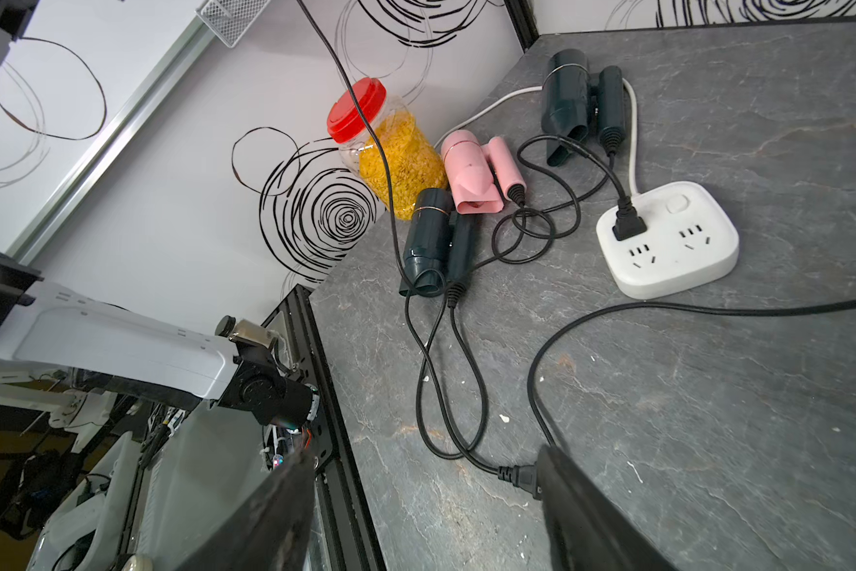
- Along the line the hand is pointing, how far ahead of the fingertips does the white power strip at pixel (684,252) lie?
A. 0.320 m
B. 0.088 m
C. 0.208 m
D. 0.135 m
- C. 0.208 m
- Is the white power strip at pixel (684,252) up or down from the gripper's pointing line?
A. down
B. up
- A. down
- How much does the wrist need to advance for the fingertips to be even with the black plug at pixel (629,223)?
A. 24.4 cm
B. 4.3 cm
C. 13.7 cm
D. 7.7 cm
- A. 24.4 cm
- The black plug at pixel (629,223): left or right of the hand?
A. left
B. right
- B. right
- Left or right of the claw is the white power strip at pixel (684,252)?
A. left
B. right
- B. right
